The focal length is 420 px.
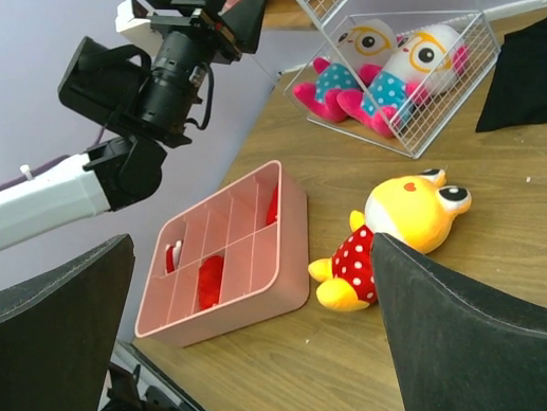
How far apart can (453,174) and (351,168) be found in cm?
17.2

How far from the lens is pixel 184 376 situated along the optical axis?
674mm

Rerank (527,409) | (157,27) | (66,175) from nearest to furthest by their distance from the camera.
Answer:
(527,409), (66,175), (157,27)

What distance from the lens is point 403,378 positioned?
0.388ft

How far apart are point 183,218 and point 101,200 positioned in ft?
1.207

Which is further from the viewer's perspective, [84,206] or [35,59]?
[35,59]

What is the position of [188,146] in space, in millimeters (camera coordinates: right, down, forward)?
(-192, -133, 936)

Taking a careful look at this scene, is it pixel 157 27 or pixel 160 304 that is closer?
pixel 157 27

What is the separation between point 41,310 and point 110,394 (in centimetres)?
52.2

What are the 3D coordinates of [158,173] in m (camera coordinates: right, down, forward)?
(-0.124, -0.035, 0.445)

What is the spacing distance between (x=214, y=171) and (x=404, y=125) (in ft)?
1.720

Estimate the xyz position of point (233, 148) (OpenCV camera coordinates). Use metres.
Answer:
(-0.099, -0.139, 1.010)

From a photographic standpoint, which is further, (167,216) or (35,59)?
(167,216)

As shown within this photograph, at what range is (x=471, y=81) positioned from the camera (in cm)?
59.3

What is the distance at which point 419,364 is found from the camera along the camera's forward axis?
4.16 inches

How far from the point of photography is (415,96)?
0.561 m

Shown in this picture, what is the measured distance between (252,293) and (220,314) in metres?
0.077

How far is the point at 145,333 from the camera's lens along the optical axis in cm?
67.0

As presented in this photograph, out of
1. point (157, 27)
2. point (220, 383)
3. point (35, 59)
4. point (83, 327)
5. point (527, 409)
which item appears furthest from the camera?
point (35, 59)

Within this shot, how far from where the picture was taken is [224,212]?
2.431ft

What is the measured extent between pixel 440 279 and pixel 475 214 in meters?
0.436

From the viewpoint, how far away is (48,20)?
0.731m

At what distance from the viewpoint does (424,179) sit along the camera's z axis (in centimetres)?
47.9
